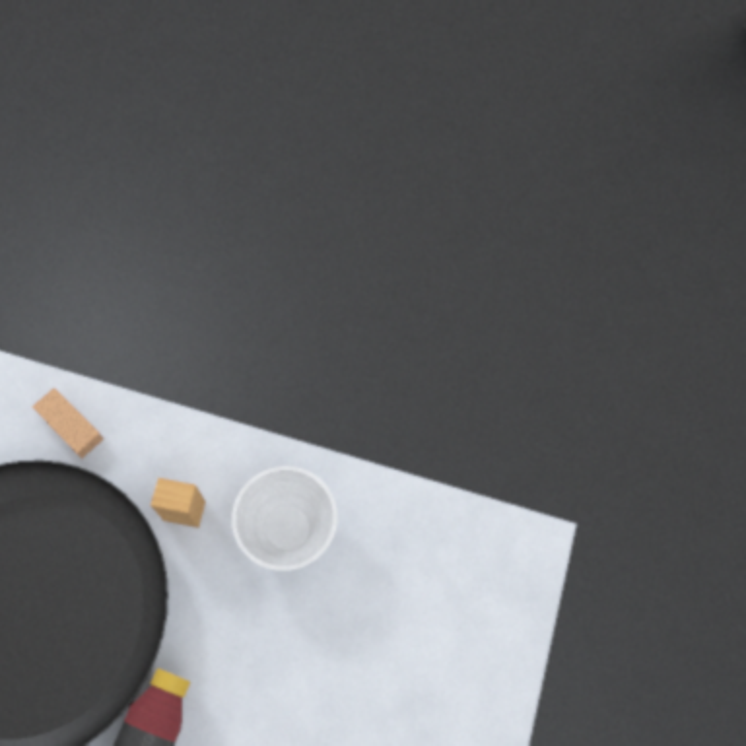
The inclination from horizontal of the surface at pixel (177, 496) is 0°.
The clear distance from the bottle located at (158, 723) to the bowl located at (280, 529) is 0.107 metres.
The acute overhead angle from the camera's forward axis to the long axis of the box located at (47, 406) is 50°.
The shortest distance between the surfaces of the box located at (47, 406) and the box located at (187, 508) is 0.085 metres.
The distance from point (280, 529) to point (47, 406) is 0.246 metres.
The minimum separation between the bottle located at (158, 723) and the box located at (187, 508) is 0.122 metres.
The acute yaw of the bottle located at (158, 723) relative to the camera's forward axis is 17°.
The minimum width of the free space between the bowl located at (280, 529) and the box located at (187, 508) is 0.034 metres.
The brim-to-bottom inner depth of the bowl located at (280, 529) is 0.041 metres.
